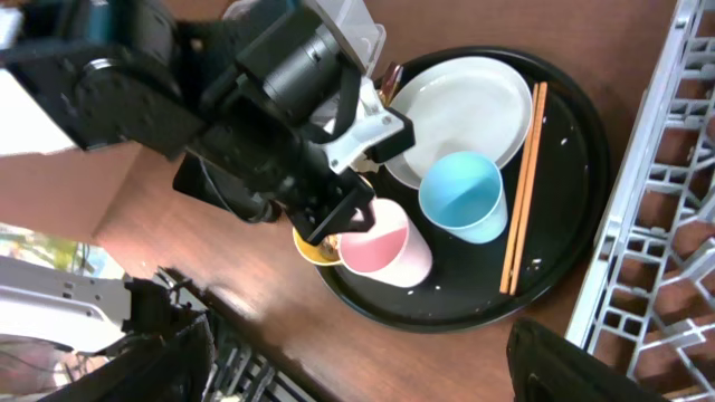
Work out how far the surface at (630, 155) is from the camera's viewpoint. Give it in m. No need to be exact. 0.26m
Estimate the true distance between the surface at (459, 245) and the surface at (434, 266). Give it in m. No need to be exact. 0.04m
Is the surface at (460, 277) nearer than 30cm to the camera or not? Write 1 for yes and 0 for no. 0
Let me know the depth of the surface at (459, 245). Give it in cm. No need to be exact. 40cm
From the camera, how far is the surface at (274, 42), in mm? 200mm
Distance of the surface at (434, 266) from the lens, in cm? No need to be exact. 41cm
